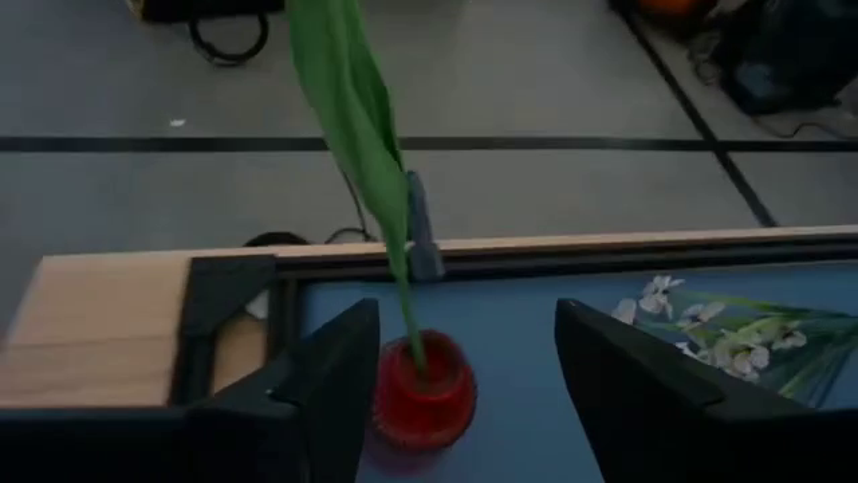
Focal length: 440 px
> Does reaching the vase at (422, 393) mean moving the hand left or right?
Left
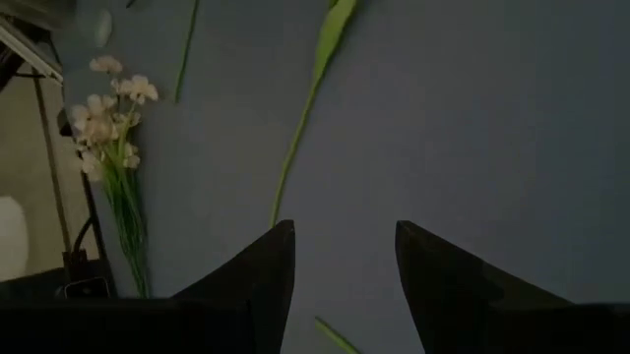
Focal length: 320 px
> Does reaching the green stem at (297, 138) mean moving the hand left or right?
Left
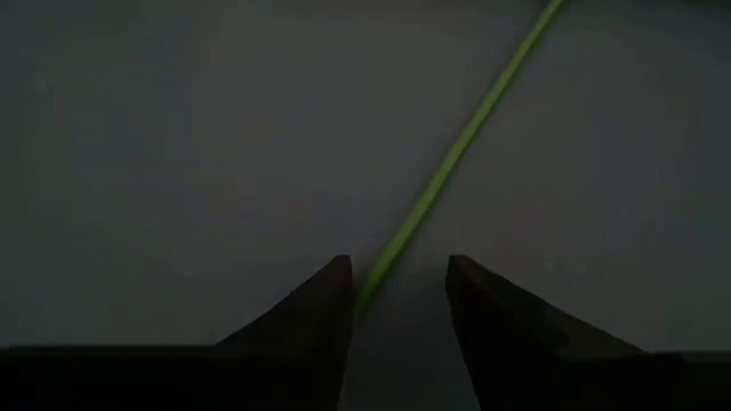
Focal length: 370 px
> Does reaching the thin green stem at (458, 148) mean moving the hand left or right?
Right
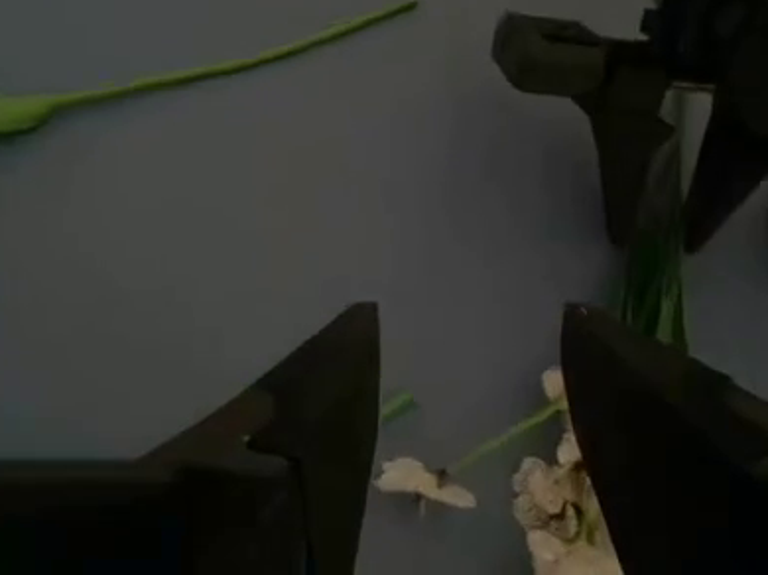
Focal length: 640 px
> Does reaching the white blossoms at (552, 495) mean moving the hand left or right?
Right
